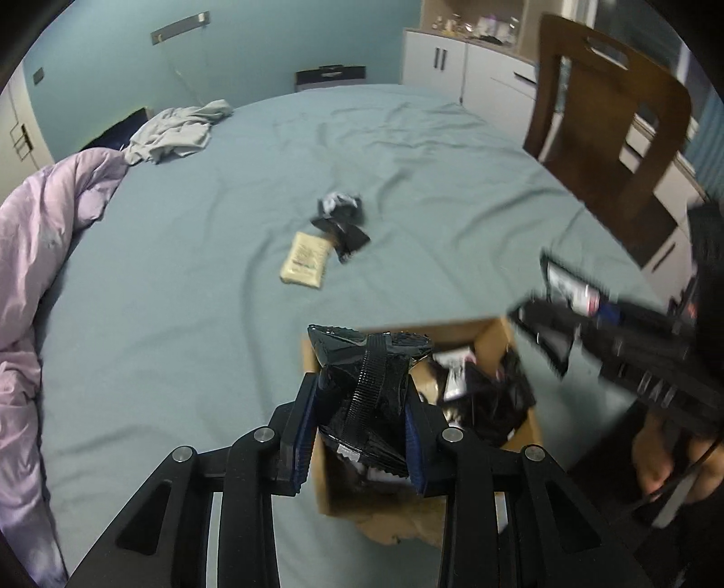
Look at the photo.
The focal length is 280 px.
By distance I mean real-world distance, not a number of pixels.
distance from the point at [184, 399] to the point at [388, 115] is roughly 726mm
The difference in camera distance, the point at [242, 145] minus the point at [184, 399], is 262mm.
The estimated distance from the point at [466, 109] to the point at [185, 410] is 993mm.
